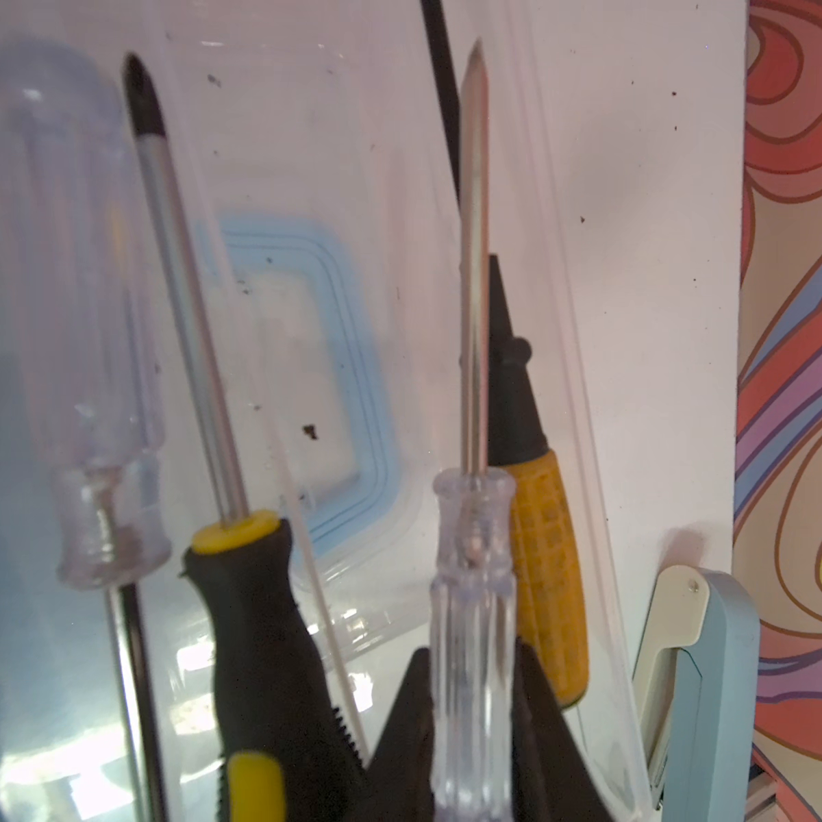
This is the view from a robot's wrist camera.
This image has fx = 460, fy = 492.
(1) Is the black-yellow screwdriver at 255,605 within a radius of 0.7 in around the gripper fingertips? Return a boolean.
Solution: false
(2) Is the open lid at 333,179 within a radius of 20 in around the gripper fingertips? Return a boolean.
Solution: true
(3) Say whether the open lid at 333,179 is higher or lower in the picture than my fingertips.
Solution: higher
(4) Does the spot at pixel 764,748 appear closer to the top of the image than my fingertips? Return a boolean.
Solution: false
